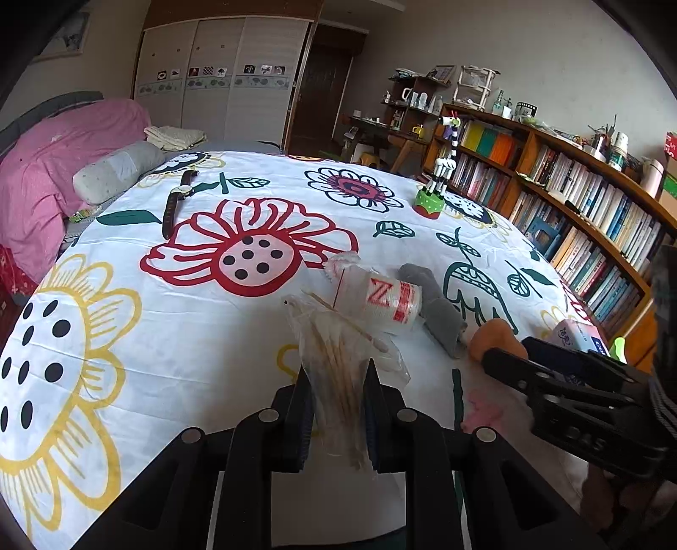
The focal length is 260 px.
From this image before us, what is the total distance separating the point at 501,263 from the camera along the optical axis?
0.331m

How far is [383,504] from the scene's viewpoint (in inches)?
4.03

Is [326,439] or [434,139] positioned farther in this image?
[434,139]

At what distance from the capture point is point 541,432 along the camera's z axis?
8.3 centimetres

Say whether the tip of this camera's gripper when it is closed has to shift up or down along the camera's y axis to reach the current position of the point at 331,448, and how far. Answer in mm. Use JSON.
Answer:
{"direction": "down", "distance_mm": 40}

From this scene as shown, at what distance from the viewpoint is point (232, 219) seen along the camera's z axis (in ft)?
0.803

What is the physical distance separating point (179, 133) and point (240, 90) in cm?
150.3

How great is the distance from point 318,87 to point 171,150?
3.811 m

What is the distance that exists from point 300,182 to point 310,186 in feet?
0.062

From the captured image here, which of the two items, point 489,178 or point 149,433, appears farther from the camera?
point 489,178

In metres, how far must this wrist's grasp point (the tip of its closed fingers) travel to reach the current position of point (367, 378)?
0.028

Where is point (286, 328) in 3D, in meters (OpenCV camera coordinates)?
(-0.036, 0.020, 0.169)

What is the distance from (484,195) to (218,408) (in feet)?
4.992

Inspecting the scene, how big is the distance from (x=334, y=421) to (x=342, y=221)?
225 mm

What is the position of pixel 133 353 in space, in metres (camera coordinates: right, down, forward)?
(-0.131, 0.035, 0.123)

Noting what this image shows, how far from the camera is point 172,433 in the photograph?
102mm

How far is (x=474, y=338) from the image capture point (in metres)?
0.182

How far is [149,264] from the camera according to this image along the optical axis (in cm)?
17.7

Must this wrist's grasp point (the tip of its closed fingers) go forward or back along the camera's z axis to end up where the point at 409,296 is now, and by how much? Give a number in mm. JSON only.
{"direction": "forward", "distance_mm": 36}

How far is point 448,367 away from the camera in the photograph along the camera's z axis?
17.6cm

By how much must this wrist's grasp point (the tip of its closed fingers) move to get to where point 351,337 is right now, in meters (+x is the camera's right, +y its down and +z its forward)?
(0.006, -0.015, 0.003)

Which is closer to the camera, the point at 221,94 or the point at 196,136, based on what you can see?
the point at 196,136

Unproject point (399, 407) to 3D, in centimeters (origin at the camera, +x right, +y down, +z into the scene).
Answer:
(2.1, 4.0, 8.7)

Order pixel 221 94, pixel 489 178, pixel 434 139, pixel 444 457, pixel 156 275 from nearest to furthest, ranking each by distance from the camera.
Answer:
1. pixel 444 457
2. pixel 156 275
3. pixel 489 178
4. pixel 434 139
5. pixel 221 94

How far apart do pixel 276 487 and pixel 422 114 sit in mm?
2464

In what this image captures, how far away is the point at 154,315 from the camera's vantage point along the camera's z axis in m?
0.147

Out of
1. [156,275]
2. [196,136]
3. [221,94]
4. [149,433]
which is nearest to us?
[149,433]
